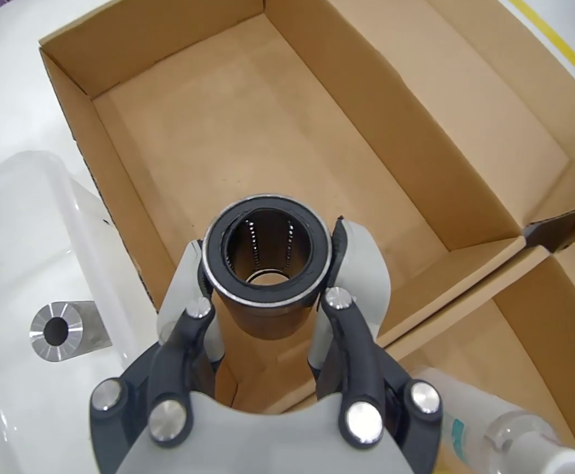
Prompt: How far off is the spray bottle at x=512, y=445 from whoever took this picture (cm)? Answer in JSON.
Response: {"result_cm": 10.1}

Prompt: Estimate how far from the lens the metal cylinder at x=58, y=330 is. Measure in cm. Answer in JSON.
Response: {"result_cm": 15.6}

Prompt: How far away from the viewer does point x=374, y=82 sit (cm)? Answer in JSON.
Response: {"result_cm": 19.8}

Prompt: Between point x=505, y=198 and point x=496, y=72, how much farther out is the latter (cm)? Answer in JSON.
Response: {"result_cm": 11.8}

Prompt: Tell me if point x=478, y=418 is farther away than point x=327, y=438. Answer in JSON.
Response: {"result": true}

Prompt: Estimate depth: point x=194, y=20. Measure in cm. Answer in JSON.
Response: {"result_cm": 23.8}

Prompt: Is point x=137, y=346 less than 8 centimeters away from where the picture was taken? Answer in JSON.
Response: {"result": false}

